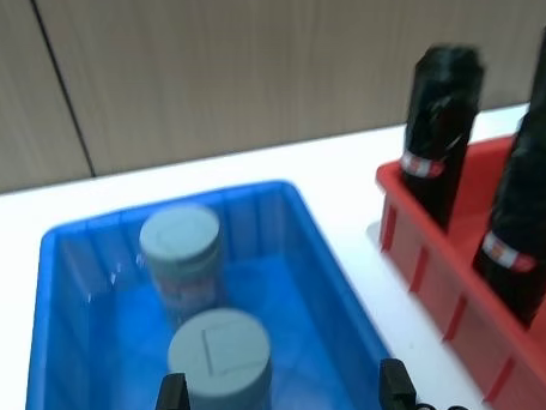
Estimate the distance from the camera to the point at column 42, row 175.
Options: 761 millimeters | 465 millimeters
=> 465 millimeters
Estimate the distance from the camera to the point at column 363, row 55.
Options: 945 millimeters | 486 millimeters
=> 486 millimeters
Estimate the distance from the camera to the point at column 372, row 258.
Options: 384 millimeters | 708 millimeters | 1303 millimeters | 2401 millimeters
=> 384 millimeters
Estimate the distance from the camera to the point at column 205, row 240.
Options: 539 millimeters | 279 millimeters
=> 279 millimeters
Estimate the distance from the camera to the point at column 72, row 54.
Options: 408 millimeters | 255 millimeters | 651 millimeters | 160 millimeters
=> 408 millimeters
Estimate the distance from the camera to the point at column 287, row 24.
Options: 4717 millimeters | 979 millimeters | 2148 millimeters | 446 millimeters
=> 446 millimeters
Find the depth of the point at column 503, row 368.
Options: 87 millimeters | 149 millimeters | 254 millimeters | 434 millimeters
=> 254 millimeters
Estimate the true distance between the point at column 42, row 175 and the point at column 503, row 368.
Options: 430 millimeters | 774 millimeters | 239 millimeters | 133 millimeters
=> 430 millimeters
